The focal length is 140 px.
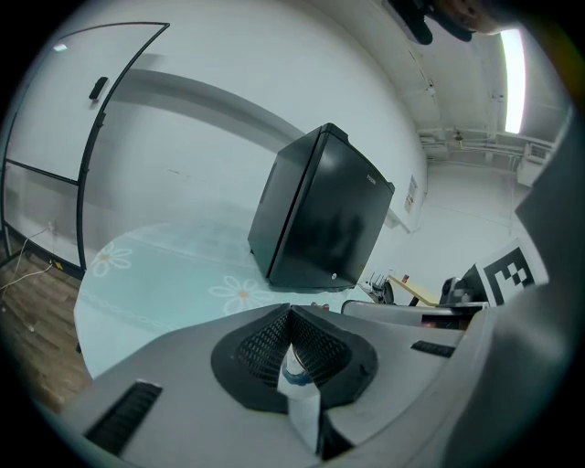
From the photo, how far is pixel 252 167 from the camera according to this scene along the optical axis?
0.798 meters

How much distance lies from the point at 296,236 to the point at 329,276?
0.651 ft

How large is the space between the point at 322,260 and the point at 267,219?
0.227 metres

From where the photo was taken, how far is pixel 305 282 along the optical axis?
398 millimetres

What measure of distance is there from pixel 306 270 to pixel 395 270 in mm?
2779

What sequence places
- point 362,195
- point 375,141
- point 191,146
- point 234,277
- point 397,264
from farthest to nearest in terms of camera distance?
1. point 397,264
2. point 375,141
3. point 191,146
4. point 362,195
5. point 234,277

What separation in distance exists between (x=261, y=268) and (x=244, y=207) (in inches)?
21.94

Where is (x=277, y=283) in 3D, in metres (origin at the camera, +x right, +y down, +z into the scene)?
(-0.042, 0.135, 0.360)

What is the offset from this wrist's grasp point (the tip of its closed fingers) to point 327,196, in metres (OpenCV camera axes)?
(0.081, -0.151, 0.231)

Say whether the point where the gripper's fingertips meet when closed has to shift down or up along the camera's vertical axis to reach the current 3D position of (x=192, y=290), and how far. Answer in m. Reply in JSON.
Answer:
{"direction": "down", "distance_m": 0.069}

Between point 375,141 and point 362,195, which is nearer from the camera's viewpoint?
point 362,195

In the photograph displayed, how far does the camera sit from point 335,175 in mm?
332

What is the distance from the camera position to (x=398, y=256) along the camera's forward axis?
219.3 centimetres

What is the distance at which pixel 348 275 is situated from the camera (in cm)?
48.8

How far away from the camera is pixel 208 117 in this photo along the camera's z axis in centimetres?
58.3

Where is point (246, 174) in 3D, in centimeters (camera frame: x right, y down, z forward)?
(-29.0, -37.4, 79.3)

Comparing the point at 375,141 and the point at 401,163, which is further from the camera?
the point at 401,163

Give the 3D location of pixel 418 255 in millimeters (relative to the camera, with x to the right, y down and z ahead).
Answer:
(2259, 385, 1979)

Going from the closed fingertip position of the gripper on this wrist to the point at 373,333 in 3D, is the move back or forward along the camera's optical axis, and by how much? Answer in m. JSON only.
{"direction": "back", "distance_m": 0.057}

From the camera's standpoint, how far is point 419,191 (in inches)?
74.32

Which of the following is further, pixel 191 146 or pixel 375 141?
pixel 375 141

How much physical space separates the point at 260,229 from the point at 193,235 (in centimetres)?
30.1

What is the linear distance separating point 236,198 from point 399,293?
293.9 centimetres

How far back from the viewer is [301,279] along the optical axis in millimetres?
387

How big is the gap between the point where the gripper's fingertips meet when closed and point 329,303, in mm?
355

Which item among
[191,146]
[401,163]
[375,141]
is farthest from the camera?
[401,163]

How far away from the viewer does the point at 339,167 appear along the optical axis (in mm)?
330
